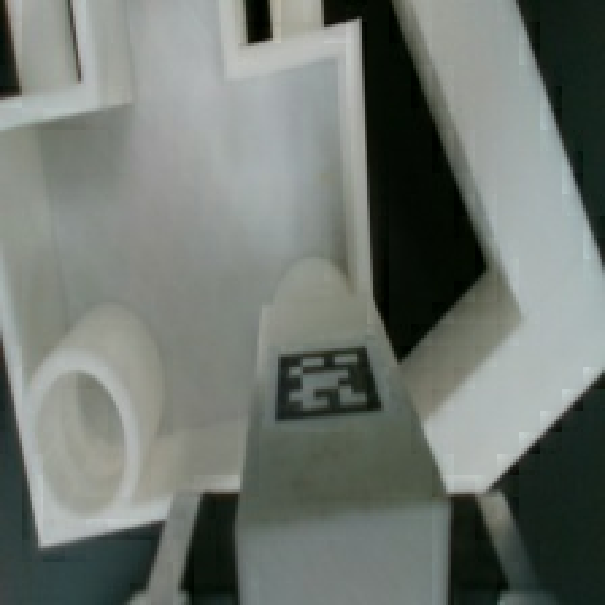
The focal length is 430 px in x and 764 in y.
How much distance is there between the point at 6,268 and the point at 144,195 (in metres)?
0.041

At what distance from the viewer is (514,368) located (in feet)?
0.391

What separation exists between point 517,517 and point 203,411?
0.383ft

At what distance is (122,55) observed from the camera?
132mm

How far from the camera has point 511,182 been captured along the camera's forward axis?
0.111 m

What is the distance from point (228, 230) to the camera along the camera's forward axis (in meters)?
0.146

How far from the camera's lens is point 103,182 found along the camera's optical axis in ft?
0.478

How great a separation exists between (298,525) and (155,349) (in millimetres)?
106

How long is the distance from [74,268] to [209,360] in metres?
0.050

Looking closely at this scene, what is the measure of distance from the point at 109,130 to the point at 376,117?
89 mm

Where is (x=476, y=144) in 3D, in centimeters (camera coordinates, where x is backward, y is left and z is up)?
(-11.1, -4.4, 2.2)

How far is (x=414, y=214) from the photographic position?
0.463 feet

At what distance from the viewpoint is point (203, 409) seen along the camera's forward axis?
15.7 cm

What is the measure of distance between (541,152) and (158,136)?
115mm

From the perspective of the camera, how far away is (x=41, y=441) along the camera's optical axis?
0.132m

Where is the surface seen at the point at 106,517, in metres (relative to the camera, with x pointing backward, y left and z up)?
(-0.134, 0.062, -0.039)

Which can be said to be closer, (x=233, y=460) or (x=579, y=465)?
(x=233, y=460)

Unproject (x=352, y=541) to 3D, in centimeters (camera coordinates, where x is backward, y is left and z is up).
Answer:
(-6.2, -0.7, -2.0)

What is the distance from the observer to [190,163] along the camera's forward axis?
5.65 inches

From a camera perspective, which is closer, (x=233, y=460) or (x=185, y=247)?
(x=233, y=460)
